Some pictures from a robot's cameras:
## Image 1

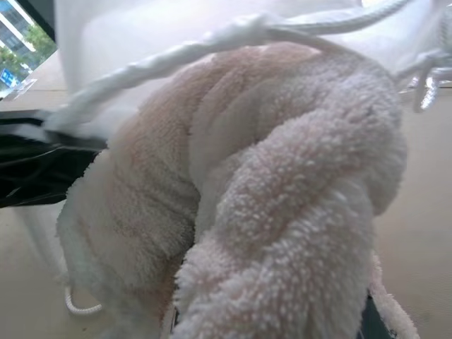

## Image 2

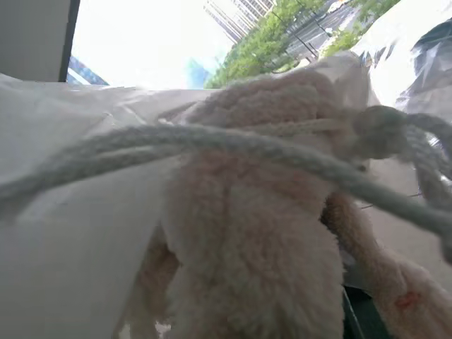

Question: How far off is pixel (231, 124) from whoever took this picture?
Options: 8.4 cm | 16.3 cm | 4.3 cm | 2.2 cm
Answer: 8.4 cm

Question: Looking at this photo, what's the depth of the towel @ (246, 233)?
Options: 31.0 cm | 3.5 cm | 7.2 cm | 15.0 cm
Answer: 7.2 cm

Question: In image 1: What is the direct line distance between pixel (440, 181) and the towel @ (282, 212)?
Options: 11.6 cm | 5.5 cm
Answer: 11.6 cm

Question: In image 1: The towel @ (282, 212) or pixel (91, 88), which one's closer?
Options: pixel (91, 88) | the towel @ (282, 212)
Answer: the towel @ (282, 212)

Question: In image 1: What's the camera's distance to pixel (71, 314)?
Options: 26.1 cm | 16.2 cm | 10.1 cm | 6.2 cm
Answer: 16.2 cm

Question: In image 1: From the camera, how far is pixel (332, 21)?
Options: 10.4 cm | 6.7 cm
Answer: 6.7 cm

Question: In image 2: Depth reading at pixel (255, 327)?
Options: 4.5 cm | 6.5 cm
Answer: 6.5 cm

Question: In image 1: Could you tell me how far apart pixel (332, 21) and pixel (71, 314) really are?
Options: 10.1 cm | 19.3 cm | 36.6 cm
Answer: 19.3 cm

